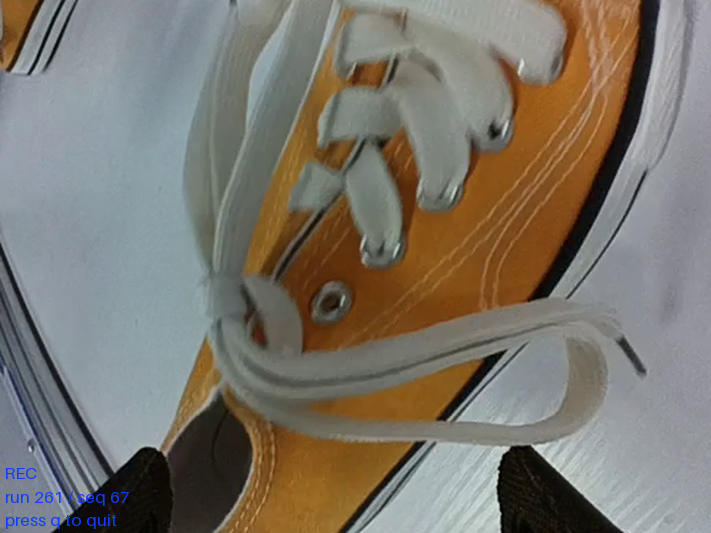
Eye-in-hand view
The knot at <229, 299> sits 9 cm from the camera.
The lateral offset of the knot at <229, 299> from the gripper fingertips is 2 cm to the left.
